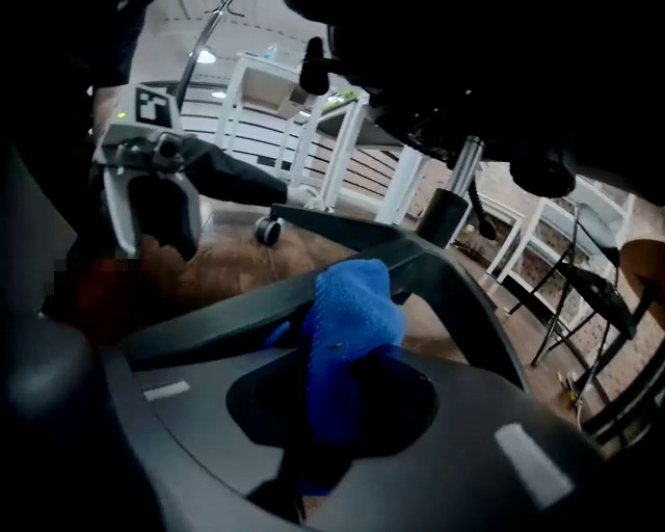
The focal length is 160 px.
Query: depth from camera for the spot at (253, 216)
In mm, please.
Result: 499 millimeters.
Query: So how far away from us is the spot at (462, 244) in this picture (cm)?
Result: 199.7 centimeters.
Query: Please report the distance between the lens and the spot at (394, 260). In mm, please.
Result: 140 millimeters.
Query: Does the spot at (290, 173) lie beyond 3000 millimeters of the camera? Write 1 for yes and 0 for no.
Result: 0
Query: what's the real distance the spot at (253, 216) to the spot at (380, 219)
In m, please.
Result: 0.492 meters.
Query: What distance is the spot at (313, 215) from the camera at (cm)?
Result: 28.5 centimeters.
